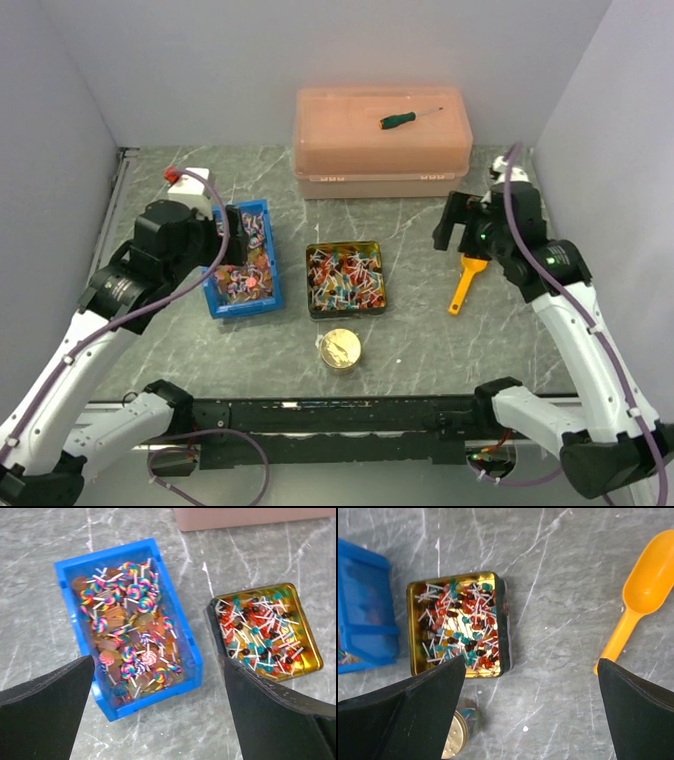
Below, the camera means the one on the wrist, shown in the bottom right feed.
Q1. What lateral offset do the fingertips have to make up to be aligned with the scoop seen at (x=648, y=587) in millimeters?
A1. right: 159

Q2. How far forward must the end effector still travel before its fingertips draw even with the scoop seen at (x=648, y=587) in millimeters? Digits only.
A2. 174

